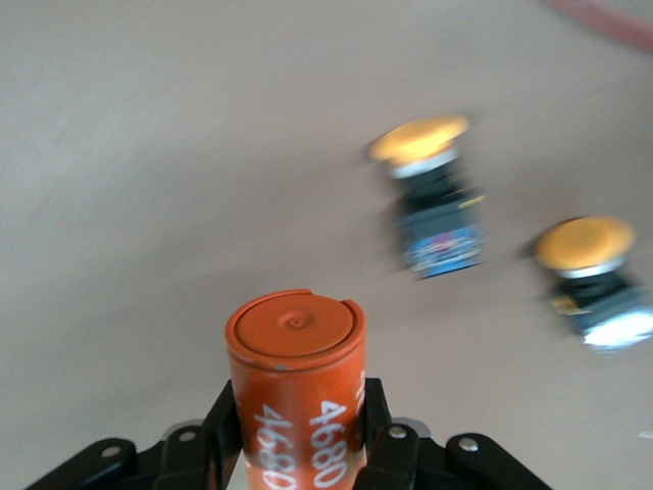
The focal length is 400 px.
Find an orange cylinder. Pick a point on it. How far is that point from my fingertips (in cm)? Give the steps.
Where the fingertips would meet: at (304, 399), depth ≈ 16.4 cm
Orange cylinder: at (296, 342), depth ≈ 11.8 cm
Ahead = object depth - fingertip depth = 11.8 - 16.4 = -4.6 cm
Right of the fingertips ≈ 0.0 cm
Down from the fingertips ≈ -3.5 cm
Straight-line distance = √(ahead² + right² + down²) = √((-4.6)² + 0.0² + (-3.5)²) = 5.8 cm
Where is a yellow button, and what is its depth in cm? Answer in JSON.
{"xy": [584, 242], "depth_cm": 21.0}
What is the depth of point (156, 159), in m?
0.21
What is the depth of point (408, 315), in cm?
25.3
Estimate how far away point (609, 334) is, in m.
0.23
